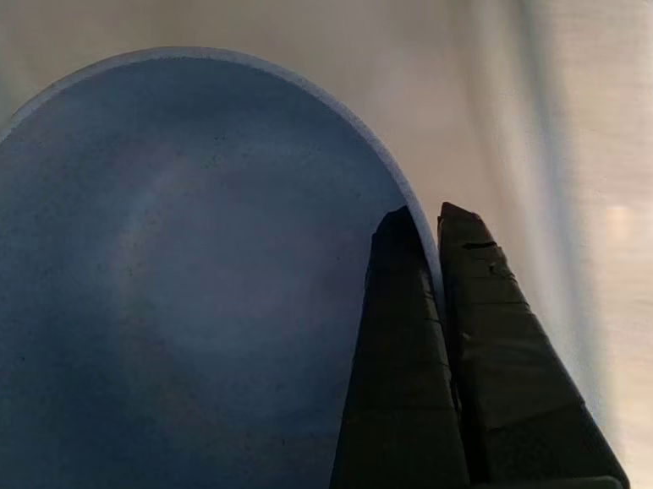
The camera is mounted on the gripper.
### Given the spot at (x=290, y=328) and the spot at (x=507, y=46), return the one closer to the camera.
the spot at (x=290, y=328)

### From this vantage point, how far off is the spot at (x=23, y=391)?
0.147 metres

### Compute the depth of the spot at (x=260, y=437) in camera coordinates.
0.162 metres

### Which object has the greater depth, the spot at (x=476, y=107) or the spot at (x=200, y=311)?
the spot at (x=476, y=107)

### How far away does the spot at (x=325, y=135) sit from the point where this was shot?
0.148 metres

